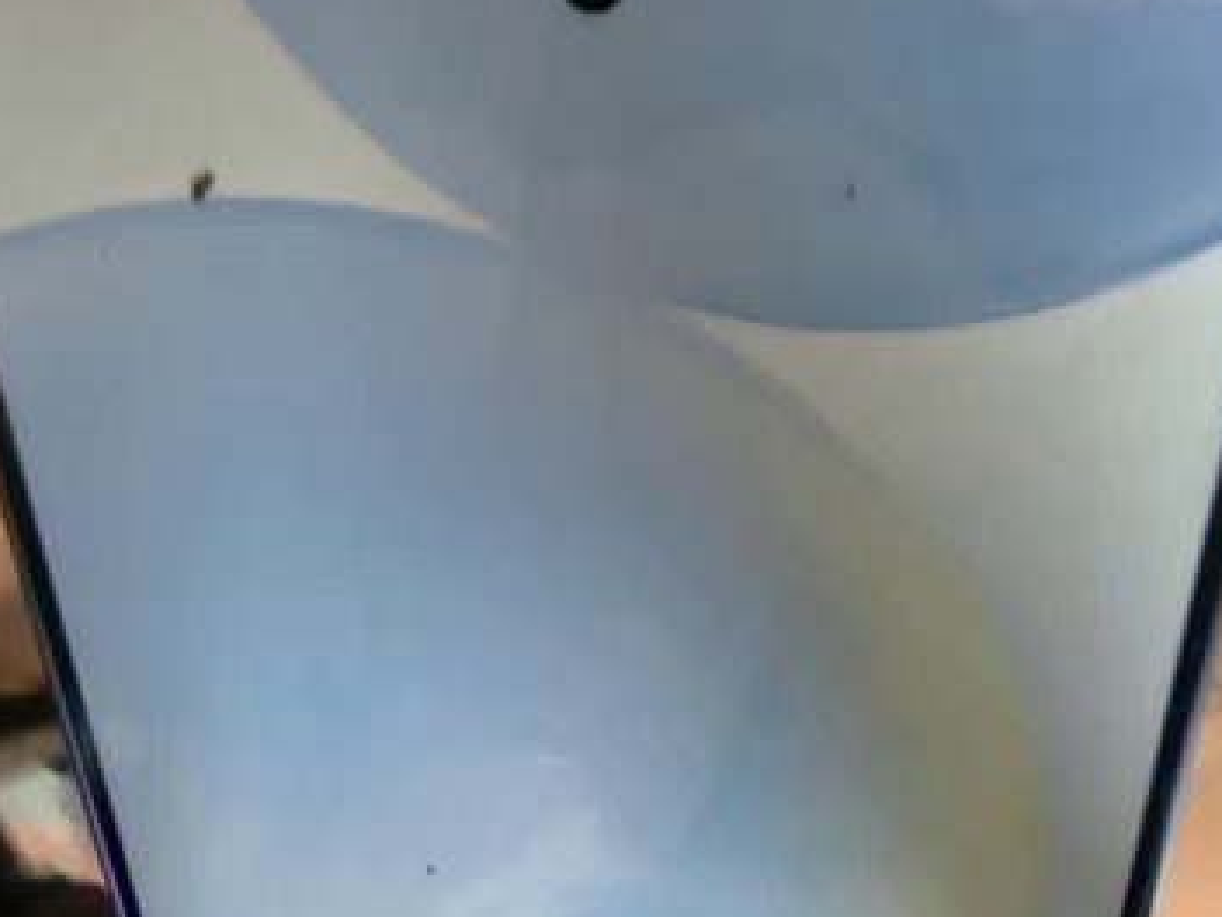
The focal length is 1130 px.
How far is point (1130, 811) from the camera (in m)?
0.075
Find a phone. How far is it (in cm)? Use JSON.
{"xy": [623, 356], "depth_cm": 6.6}
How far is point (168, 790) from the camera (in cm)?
7.8
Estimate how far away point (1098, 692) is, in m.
0.072
